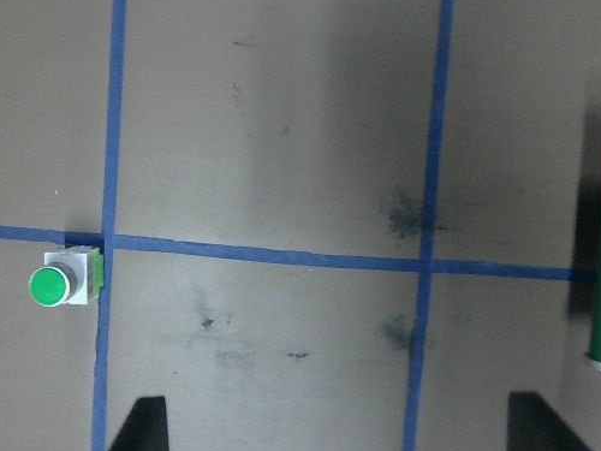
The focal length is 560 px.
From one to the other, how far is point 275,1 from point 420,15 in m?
0.107

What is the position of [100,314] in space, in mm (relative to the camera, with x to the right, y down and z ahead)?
(-153, 68, 425)

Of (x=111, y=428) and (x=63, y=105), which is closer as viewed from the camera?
(x=63, y=105)

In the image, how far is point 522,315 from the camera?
1.423 ft

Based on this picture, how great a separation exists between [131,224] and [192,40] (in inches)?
5.69

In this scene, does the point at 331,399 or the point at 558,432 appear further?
the point at 331,399

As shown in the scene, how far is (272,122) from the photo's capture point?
1.352ft

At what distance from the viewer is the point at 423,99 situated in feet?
1.356

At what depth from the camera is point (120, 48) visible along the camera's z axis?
403 millimetres

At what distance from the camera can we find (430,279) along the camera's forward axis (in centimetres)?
42.9

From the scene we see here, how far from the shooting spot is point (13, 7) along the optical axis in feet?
1.307

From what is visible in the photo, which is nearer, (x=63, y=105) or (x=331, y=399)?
(x=63, y=105)

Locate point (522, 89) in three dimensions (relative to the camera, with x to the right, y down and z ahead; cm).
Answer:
(16.6, -10.2, 41.5)

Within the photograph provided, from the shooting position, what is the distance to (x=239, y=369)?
43.3cm

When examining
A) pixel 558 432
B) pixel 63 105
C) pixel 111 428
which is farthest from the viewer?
pixel 111 428

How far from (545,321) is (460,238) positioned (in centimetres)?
9.3

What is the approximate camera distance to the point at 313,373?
17.10 inches

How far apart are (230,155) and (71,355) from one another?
0.196 meters

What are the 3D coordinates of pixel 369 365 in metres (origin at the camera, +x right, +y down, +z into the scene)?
(0.053, 0.108, 0.435)

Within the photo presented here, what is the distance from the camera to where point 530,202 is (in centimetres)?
42.4

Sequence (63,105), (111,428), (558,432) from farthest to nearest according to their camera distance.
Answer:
(111,428)
(63,105)
(558,432)

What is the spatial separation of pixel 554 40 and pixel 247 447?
0.389m

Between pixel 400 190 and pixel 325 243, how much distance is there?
0.229ft
